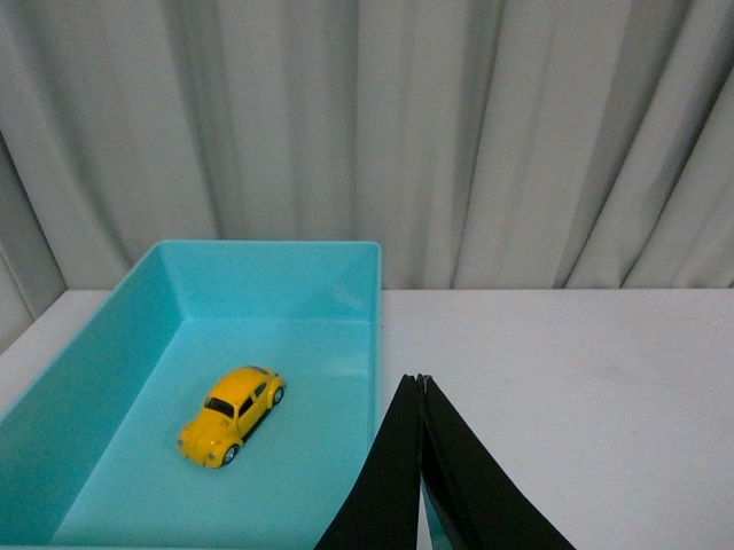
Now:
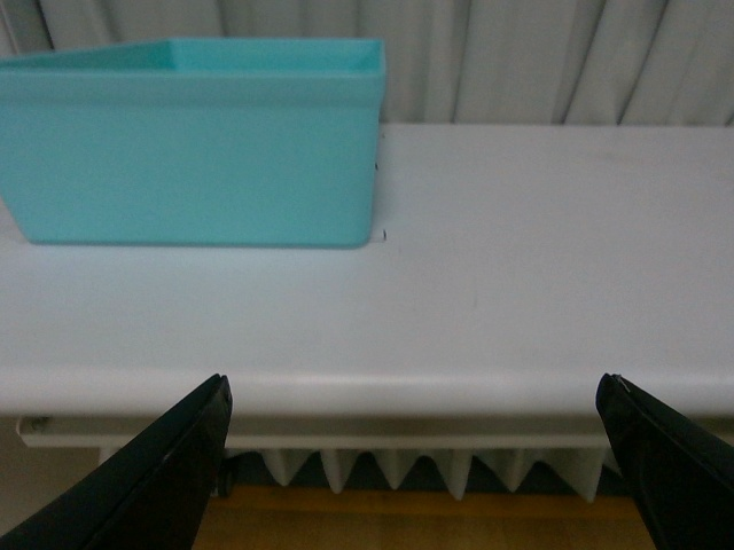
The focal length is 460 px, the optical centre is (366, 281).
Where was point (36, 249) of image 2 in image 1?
out of view
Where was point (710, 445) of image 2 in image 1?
on the gripper
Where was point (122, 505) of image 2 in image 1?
on the gripper
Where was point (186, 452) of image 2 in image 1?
on the gripper
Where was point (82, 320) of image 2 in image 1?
out of view
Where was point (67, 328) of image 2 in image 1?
out of view
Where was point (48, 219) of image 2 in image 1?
out of view
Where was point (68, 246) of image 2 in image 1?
out of view
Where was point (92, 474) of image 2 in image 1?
on the gripper
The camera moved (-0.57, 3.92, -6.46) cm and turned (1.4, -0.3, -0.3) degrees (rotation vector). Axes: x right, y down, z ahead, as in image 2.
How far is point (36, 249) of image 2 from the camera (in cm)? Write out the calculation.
Match in image 1: out of view, so can't triangulate
Depth by eye ≈ 31.7 cm
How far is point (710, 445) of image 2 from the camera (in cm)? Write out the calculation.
Match in image 1: it moves with the camera, so can't triangulate
Depth by eye ≈ 7.5 cm
